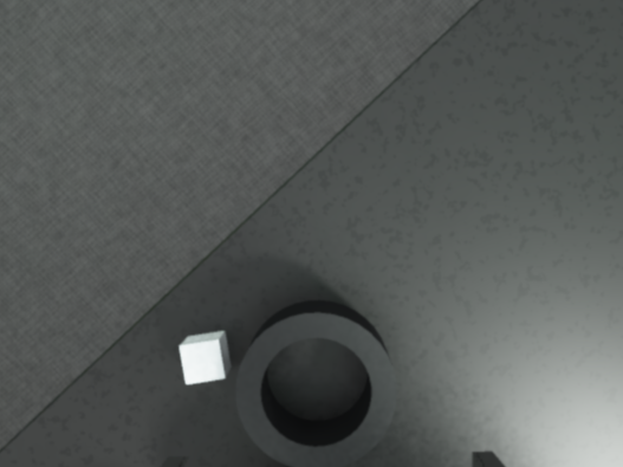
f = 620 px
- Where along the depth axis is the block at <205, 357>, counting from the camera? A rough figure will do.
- 446 mm.
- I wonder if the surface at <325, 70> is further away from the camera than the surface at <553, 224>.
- Yes.
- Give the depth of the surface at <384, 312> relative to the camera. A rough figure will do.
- 468 mm.
